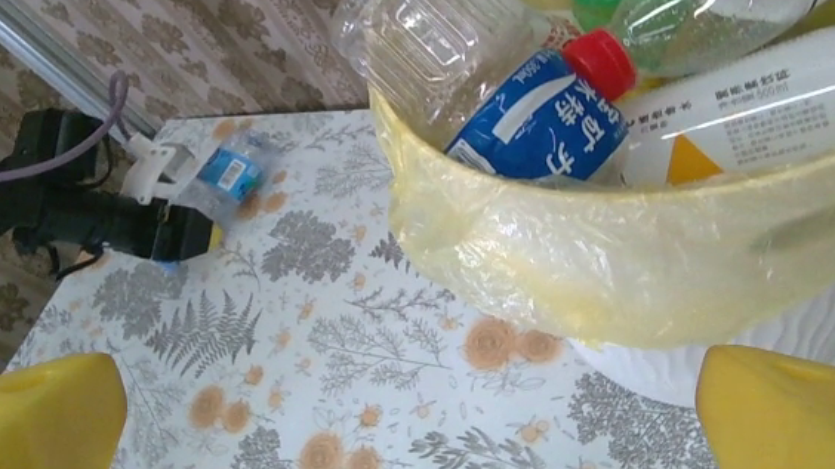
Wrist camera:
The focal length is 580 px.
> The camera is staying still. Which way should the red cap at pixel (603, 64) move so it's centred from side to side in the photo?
left
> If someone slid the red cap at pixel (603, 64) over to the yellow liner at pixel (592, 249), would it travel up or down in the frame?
down
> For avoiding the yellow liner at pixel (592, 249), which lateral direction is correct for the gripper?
left
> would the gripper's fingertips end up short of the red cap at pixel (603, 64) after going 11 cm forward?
yes
